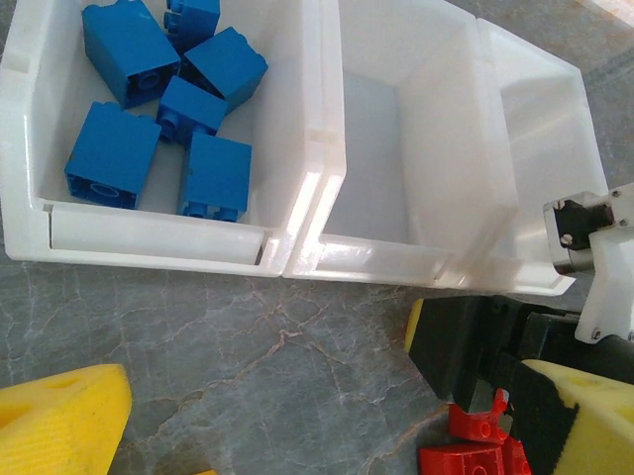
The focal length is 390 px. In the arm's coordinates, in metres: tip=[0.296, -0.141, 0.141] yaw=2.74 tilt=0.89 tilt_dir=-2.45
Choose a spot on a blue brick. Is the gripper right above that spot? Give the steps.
Blue brick: at (223, 64)
Where the gripper would land: (197, 371)
Offset right in the image ≈ -0.007 m (as if seen from straight overhead; perspective puts the point's pixel right of the landing spot)
Offset up in the image ≈ 0.163 m
Image right, in the arm's axes = (cos(yaw), sin(yaw)) = (cos(2.74), sin(2.74)) = (-0.920, 0.391)
Image up, in the arm's axes = (-sin(yaw), cos(yaw)) = (-0.391, -0.920)
Move = offset right · image right + offset up · image up = -0.007 · (-0.920, 0.391) + 0.163 · (-0.391, -0.920) = (-0.057, -0.153) m
Goal = tip + move = (0.296, -0.141) + (-0.057, -0.153) = (0.239, -0.294) m
Distance to move = √((-0.057)² + (-0.153)²) = 0.163 m
Lined up (within 0.02 m)? 0.163 ≥ 0.02, so no
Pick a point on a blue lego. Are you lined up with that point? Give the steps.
Blue lego: at (129, 48)
Where the gripper would land: (197, 371)
Offset right in the image ≈ -0.054 m
Offset up in the image ≈ 0.155 m
Image right, in the arm's axes = (cos(yaw), sin(yaw)) = (cos(2.74), sin(2.74)) = (-0.920, 0.391)
Image up, in the arm's axes = (-sin(yaw), cos(yaw)) = (-0.391, -0.920)
Move = offset right · image right + offset up · image up = -0.054 · (-0.920, 0.391) + 0.155 · (-0.391, -0.920) = (-0.011, -0.164) m
Goal = tip + move = (0.296, -0.141) + (-0.011, -0.164) = (0.285, -0.305) m
Distance to move = √((-0.011)² + (-0.164)²) = 0.164 m
Lined up (within 0.02 m)? 0.164 ≥ 0.02, so no
